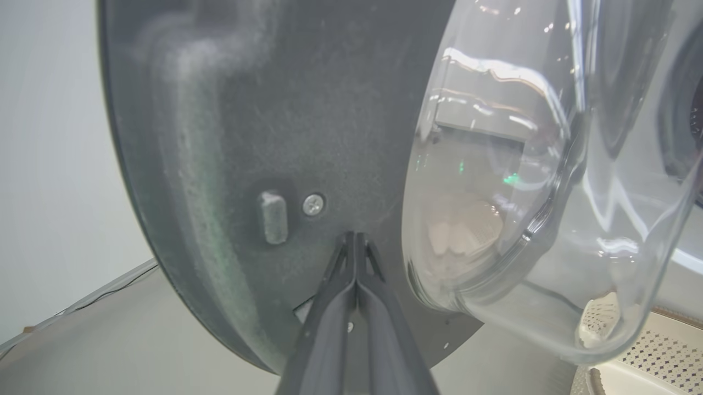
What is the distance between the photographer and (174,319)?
570 mm

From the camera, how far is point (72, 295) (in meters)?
0.56

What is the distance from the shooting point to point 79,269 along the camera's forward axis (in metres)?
0.56

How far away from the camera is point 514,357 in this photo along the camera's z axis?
1.534 feet

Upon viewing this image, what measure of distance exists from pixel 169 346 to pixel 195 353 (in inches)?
2.39

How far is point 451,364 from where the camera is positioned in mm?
474

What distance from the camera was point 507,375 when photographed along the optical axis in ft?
1.47

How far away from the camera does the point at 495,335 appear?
50.3 cm

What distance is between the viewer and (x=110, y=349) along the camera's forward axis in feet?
1.69

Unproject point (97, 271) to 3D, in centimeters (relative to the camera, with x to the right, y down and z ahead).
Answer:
(-58.4, 14.5, 58.6)

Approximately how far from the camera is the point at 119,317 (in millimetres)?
574

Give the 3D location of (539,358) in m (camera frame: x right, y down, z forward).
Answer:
(0.330, 0.269, 0.466)

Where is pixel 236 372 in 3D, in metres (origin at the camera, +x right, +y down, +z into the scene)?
(-0.218, 0.306, 0.489)
